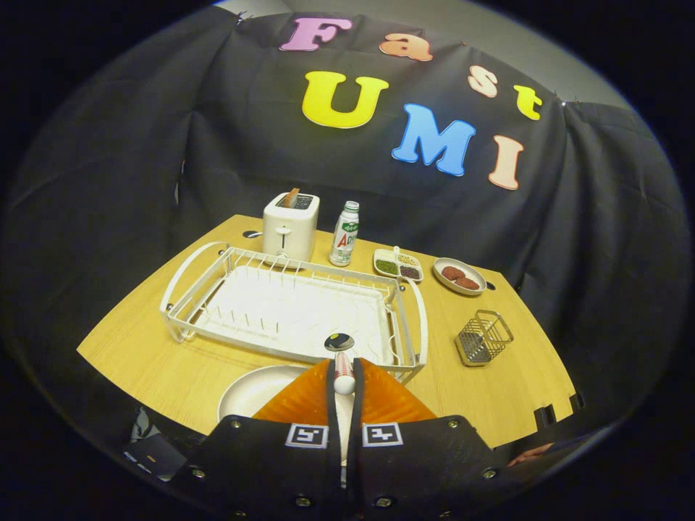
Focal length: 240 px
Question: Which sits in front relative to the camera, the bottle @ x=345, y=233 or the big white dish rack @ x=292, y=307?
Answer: Should be the big white dish rack.

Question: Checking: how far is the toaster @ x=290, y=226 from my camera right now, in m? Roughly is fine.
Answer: Roughly 0.52 metres from the viewpoint.

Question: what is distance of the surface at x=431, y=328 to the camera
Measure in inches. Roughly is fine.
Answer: Estimated at 19 inches.

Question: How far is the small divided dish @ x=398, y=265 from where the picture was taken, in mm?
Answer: Roughly 702 millimetres from the viewpoint.

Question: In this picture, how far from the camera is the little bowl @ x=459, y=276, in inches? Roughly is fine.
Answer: 27 inches, roughly.

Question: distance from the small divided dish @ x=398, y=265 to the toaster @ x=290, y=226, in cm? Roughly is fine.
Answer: Somewhere around 35 centimetres.

